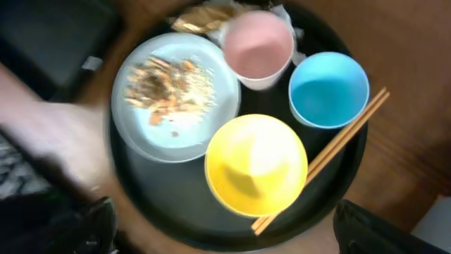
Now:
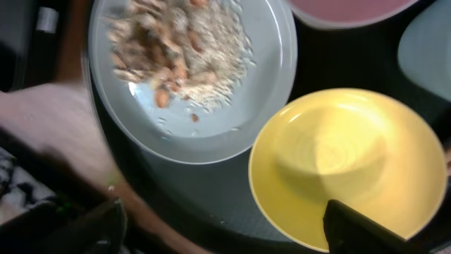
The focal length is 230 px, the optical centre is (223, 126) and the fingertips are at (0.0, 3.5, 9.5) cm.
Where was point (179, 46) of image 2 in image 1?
[173, 87]
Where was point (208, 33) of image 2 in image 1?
[191, 84]
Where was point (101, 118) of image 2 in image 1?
[110, 128]
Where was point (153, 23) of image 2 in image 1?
[160, 74]
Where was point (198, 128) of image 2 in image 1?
[176, 141]
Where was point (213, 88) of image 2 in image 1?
[190, 116]
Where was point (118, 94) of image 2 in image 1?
[126, 114]
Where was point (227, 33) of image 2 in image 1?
[202, 85]
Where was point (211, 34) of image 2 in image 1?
[193, 84]
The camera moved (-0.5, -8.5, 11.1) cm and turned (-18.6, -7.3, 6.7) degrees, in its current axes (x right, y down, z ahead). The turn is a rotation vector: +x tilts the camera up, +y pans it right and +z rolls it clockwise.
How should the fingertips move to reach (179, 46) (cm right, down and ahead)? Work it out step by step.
Same point in image 1: (173, 87)
Lens distortion: small
Corrected for the turn = (173, 87) rotated by (18.6, 7.3, -6.7) degrees = (190, 10)
Shift in y = 10 - 46 = -36 px
Pixels from centre = 10 - 126 = -116 px
Depth = (focal length * move down - pixels from centre * move ahead) / shift = (230 * (-8.5) - (-116) * 11.1) / (-36) = (-1955 - (-1287.6)) / (-36) = -667.4 / (-36) = 18.5 cm
Right of the camera = (x - centre x) * depth / focal length = (179 - 223) * 18.5 / 230 = -3.5 cm
Down from the camera = (y - centre y) * depth / focal length = (46 - 126) * 18.5 / 230 = -6.4 cm
Offset = (right, down, depth) - fingertips = (-3.5, -6.4, 18.5) - (0.0, 3.5, 9.5) = (-3.5, -9.9, 9.0) cm
Between the fingers? no
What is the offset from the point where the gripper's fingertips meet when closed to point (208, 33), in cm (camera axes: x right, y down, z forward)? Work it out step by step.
Same point in image 1: (191, 84)
Lens distortion: small
Corrected for the turn = (191, 84) rotated by (18.6, 7.3, -6.7) degrees = (209, 3)
Shift in y = 3 - 33 = -30 px
Pixels from centre = 3 - 126 = -123 px
Depth = (focal length * move down - pixels from centre * move ahead) / shift = (230 * (-8.5) - (-123) * 11.1) / (-30) = (-1955 - (-1365.3)) / (-30) = -589.7 / (-30) = 19.7 cm
Right of the camera = (x - centre x) * depth / focal length = (208 - 223) * 19.7 / 230 = -1.3 cm
Down from the camera = (y - centre y) * depth / focal length = (33 - 126) * 19.7 / 230 = -8.0 cm
Offset = (right, down, depth) - fingertips = (-1.3, -8.0, 19.7) - (0.0, 3.5, 9.5) = (-1.3, -11.5, 10.2) cm
Between the fingers? no
